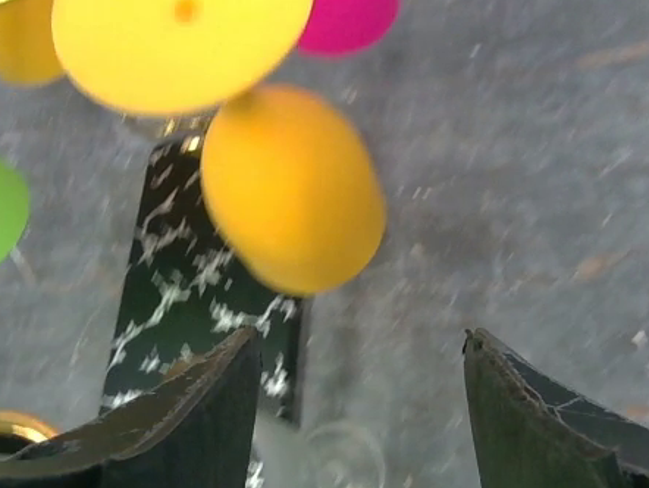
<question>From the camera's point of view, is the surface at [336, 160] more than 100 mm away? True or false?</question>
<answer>true</answer>
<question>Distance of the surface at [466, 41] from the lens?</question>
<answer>approx. 471 mm</answer>
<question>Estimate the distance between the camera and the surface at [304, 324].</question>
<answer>approx. 414 mm</answer>
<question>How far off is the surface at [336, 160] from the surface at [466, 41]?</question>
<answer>approx. 285 mm</answer>
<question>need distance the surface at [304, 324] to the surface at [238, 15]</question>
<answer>approx. 281 mm</answer>
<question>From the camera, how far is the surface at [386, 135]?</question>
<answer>approx. 458 mm</answer>
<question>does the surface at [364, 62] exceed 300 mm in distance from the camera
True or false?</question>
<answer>true</answer>
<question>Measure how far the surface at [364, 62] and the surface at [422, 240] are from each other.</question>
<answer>approx. 169 mm</answer>
